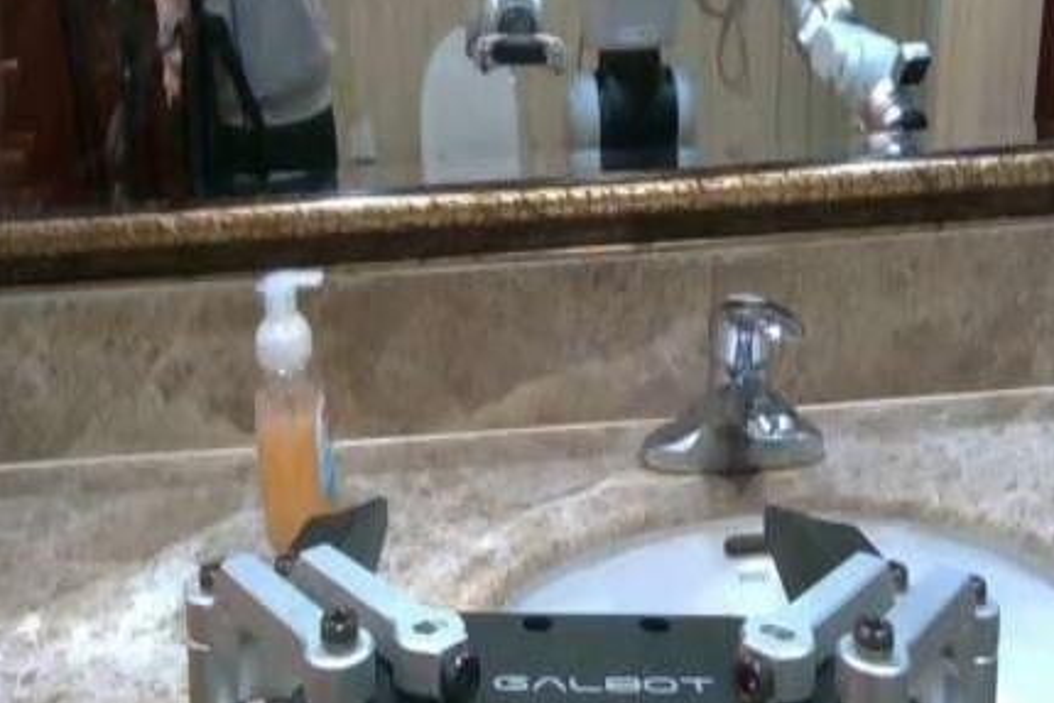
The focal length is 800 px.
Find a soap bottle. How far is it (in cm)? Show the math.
Location: (292, 412)
Opposite edges: (255, 413), (323, 408)
Apparent span = √((323 - 255)² + (413 - 408)²) = 68 px
True span ≈ 4.7 cm
Distance = focal length × true span / apparent span = 800 × 4.7 / 68 = 55.3 cm
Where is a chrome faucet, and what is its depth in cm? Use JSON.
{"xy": [736, 390], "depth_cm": 65.2}
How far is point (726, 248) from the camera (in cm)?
71.6
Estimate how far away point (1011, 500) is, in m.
0.61
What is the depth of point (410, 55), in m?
2.48
